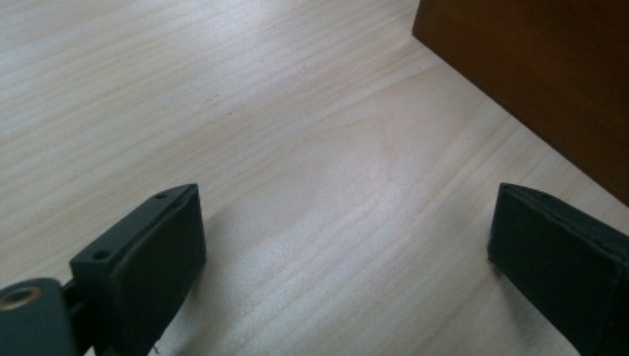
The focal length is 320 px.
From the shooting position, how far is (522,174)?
0.132 metres

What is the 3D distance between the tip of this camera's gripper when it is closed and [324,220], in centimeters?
1.4

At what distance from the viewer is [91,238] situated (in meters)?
0.115

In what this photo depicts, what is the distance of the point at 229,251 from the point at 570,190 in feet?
0.449

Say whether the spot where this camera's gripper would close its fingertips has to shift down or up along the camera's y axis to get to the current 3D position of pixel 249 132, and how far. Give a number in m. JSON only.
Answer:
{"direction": "up", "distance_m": 0.027}

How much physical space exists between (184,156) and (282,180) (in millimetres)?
41

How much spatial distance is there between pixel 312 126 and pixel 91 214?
92mm

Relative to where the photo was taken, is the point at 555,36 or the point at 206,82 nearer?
the point at 555,36

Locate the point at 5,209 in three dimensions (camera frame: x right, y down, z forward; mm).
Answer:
(-113, 12, 117)

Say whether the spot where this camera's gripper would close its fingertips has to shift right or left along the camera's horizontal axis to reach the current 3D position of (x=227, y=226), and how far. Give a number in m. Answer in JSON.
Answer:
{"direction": "left", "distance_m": 0.042}

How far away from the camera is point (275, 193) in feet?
0.414

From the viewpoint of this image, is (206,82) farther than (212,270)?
Yes

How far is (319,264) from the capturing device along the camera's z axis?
0.115m

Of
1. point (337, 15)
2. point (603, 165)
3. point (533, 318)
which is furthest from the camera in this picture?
point (337, 15)

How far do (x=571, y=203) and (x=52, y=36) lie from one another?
0.242 m

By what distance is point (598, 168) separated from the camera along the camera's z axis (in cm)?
12.9

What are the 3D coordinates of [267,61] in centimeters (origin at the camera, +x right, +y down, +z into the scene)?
(-2.2, -5.6, 15.3)

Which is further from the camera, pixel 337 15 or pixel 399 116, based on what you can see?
pixel 337 15

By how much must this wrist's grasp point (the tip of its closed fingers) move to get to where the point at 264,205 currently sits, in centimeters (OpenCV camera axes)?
(-2.9, 0.3, 1.1)

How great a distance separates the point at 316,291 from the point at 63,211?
0.098 metres

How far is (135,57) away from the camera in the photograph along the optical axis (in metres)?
0.148

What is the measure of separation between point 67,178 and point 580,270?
0.162m

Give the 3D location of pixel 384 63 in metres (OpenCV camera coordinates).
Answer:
(0.034, -0.056, 0.156)

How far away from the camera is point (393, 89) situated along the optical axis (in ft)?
0.490

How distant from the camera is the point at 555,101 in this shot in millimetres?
129

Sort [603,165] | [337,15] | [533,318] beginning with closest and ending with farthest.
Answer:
[533,318] → [603,165] → [337,15]

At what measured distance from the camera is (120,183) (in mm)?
124
